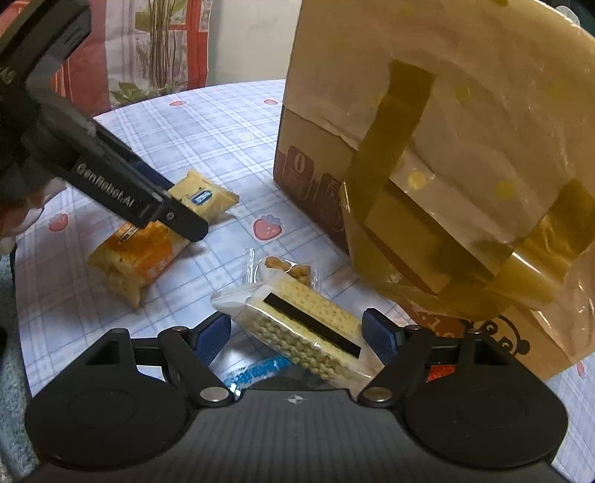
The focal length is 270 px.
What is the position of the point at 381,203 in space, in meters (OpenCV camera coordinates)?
(0.052, -0.030, 0.164)

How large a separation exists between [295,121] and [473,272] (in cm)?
17.6

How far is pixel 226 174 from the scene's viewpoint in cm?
27.8

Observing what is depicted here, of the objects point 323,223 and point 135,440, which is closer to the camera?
point 135,440

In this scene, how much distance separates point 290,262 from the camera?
0.21 meters

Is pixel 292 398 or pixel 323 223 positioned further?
pixel 323 223

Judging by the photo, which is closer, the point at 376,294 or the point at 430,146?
the point at 430,146

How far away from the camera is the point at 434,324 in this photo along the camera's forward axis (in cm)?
17.5

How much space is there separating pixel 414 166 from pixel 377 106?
4.3cm

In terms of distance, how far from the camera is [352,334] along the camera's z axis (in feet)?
0.45

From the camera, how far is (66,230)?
195 millimetres

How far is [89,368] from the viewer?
5.6 cm

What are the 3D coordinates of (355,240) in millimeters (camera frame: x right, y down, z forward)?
(39, -8, 183)

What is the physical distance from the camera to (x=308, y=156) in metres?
0.22

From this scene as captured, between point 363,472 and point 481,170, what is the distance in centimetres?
13.5

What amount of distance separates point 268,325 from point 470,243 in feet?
0.37

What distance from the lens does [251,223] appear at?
0.24m

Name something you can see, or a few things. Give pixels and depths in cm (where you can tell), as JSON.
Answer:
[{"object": "clear-wrapped cracker pack", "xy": [304, 331]}, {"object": "blue wrapper", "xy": [257, 370], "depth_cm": 12.8}]
